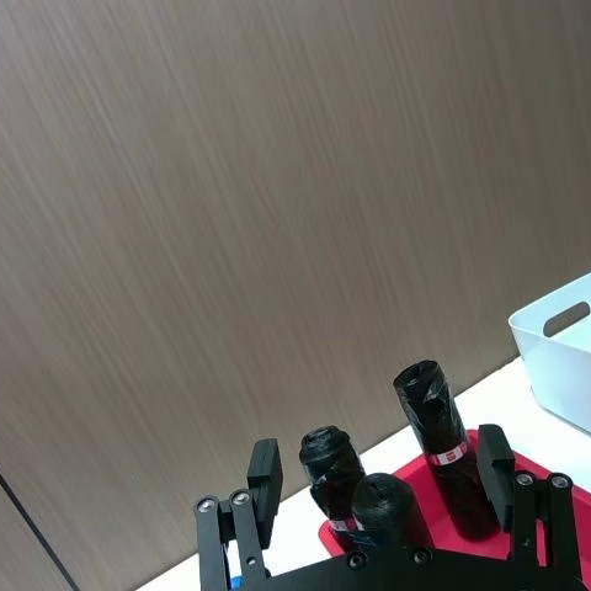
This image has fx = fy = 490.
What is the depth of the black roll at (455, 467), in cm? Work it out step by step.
Physical size: about 16.1 cm
Opposite edges: (412, 364), (483, 535)
Size in the image = sqrt((483 - 412)^2 + (535 - 364)^2) = 185 px
Distance from the camera = focal length * physical size / size in the image = 490 * 16.1 / 185 = 42.6 cm
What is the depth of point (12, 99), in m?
0.414
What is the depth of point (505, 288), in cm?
68.4
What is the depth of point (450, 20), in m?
0.589
